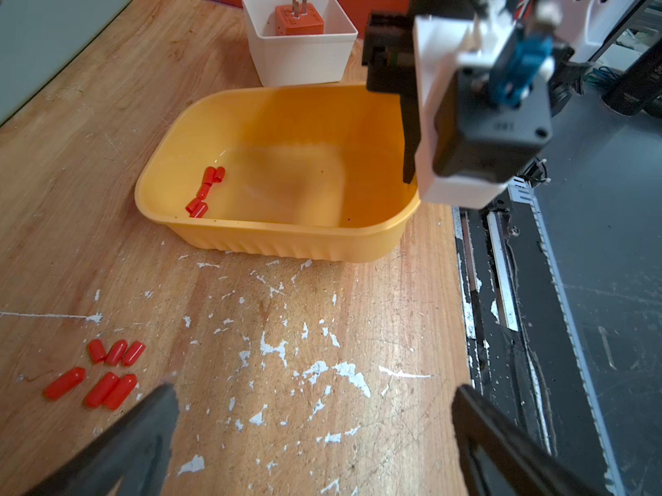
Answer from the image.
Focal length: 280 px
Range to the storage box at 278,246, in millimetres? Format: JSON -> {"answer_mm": 244}
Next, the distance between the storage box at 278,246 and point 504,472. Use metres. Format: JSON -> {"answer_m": 0.20}
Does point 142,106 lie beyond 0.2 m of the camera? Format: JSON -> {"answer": true}
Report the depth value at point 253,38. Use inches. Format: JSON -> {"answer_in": 15}
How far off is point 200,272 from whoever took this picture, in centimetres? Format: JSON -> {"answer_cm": 26}
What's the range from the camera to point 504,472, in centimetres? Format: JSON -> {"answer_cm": 7}
